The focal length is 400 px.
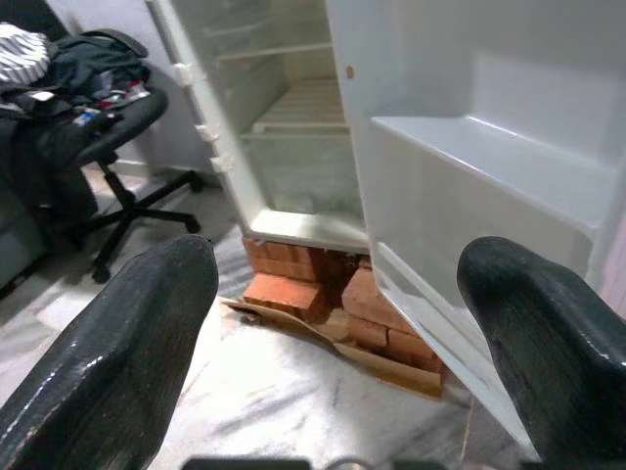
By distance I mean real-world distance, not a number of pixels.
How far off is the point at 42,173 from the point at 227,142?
0.585 metres

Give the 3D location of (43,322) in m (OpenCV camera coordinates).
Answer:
(-0.860, 0.282, 1.280)

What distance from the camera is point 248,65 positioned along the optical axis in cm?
89.9

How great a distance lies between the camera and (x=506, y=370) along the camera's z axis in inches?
3.30

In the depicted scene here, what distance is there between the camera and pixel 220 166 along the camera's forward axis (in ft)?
2.917

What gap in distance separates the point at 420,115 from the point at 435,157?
0.059 meters

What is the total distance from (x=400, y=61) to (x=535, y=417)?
44.5cm

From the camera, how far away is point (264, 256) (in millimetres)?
1076

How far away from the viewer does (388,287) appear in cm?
69.8

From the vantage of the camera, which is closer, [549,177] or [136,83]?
[549,177]

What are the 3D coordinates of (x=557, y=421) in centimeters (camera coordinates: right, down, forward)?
(4.2, 3.2, 6.8)

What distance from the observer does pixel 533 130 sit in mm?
360

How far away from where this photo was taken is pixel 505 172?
1.181ft

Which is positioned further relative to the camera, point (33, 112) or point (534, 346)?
point (33, 112)

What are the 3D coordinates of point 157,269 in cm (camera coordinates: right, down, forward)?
(-2.9, 0.7, 7.5)

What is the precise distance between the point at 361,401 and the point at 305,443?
0.143m

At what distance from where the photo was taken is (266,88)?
0.964 meters

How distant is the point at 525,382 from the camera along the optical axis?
0.077 m

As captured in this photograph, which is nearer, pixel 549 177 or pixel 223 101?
pixel 549 177

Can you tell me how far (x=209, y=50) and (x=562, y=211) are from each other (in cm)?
71.6

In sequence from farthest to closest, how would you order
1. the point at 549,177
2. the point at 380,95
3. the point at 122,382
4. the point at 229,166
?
the point at 229,166
the point at 380,95
the point at 549,177
the point at 122,382

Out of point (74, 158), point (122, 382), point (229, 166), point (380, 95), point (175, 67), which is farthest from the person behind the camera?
point (74, 158)

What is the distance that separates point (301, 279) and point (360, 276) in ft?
0.789
